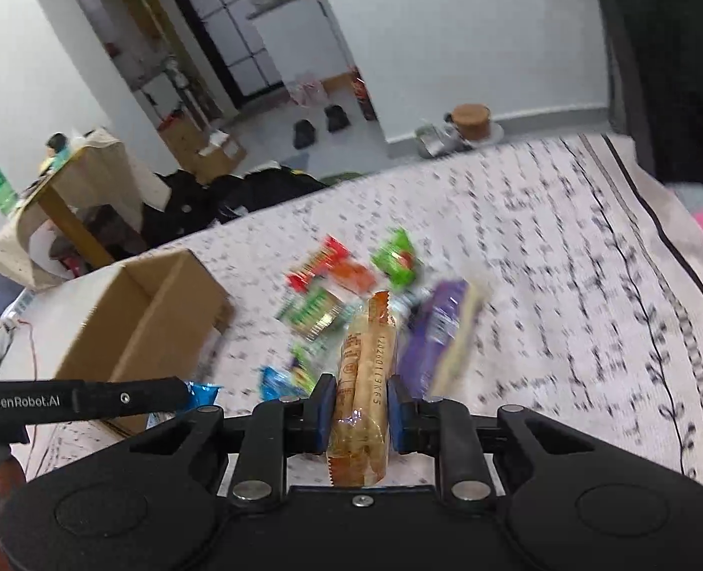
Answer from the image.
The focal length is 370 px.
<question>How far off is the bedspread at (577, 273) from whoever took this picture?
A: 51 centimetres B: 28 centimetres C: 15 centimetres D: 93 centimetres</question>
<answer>B</answer>
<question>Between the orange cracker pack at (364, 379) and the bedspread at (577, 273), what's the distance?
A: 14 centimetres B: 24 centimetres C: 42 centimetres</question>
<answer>B</answer>
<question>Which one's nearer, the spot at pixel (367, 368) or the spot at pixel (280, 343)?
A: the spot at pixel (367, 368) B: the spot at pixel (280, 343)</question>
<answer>A</answer>
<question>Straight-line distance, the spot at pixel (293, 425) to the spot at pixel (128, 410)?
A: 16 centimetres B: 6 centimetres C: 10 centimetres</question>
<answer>C</answer>
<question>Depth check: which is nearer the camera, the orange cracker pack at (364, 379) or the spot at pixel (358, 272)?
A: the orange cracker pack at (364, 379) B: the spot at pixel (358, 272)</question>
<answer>A</answer>
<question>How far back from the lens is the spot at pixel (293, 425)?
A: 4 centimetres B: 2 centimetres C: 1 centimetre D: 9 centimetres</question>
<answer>D</answer>
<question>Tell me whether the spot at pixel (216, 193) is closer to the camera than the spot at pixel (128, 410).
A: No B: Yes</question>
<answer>A</answer>
